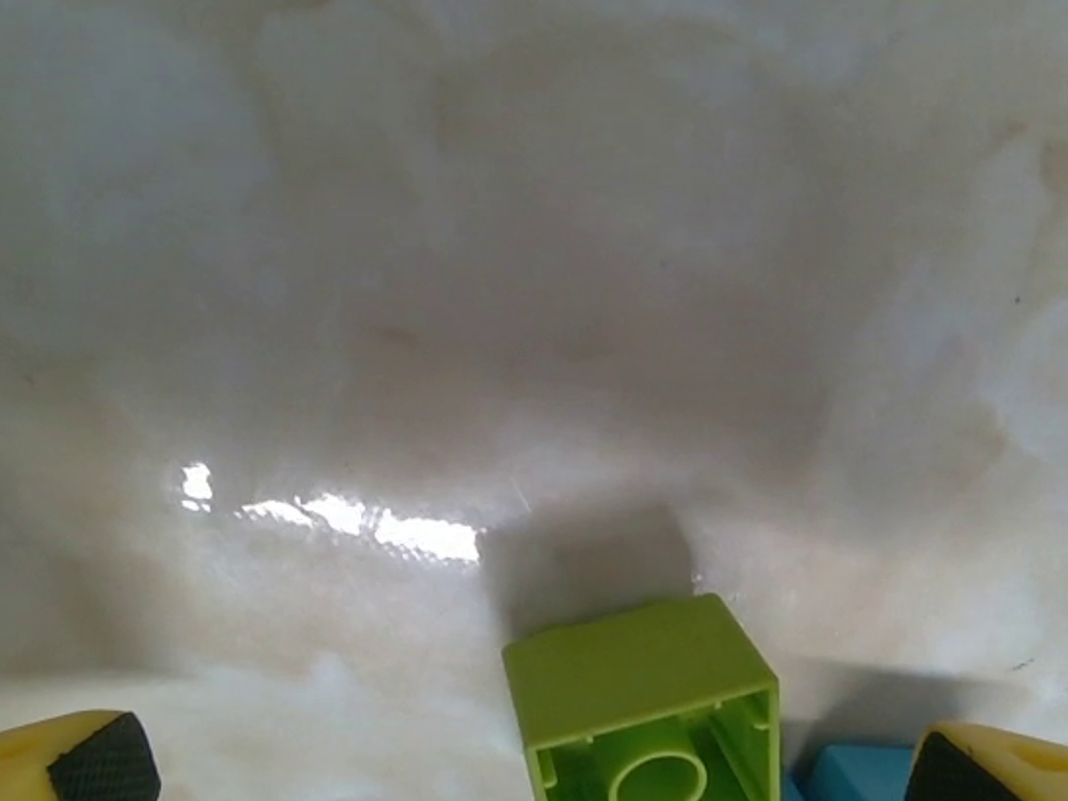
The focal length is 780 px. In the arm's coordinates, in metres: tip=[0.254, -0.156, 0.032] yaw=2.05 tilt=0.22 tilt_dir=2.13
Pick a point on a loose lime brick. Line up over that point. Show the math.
Loose lime brick: pixel (652, 750)
Spot straight below the gripper: (519, 728)
Gap right in the image ≈ 0.017 m
Gap up in the image ≈ -0.003 m
Image right, in the arm's axes = (cos(yaw), sin(yaw)) = (cos(2.05), sin(2.05)) = (-0.461, 0.887)
Image up, in the arm's axes = (-sin(yaw), cos(yaw)) = (-0.887, -0.461)
Move = gap right * image right + gap up * image up = 0.017 * (-0.461, 0.887) + (-0.003) * (-0.887, -0.461) = (-0.005, 0.016) m
Target = tip + move = (0.254, -0.156) + (-0.005, 0.016) = (0.249, -0.140) m
Distance to move = sqrt((-0.005)^2 + 0.016^2) = 0.017 m
Lined up already (within 0.02 m)? 0.017 < 0.02, so yes
